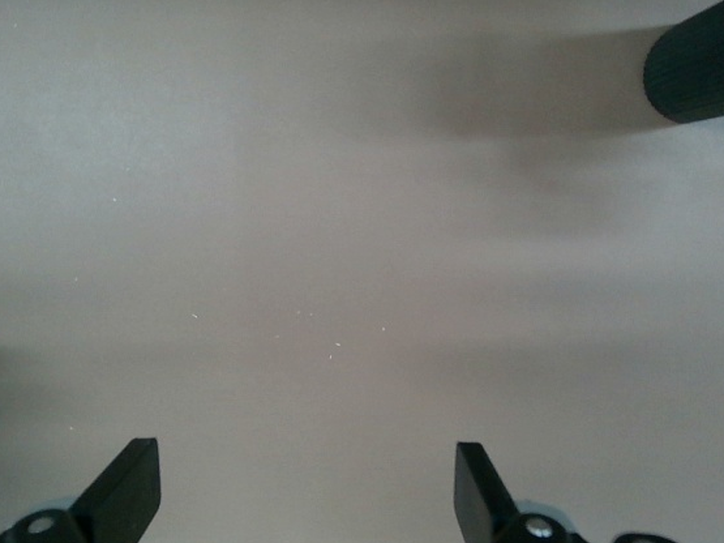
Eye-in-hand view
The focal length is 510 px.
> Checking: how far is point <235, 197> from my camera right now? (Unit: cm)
Approximately 50.8 centimetres
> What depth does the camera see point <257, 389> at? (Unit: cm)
Approximately 54.5 centimetres
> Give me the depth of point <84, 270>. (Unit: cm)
Approximately 51.8 centimetres
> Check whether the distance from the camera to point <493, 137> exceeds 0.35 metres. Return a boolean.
True
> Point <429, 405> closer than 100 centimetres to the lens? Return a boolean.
True
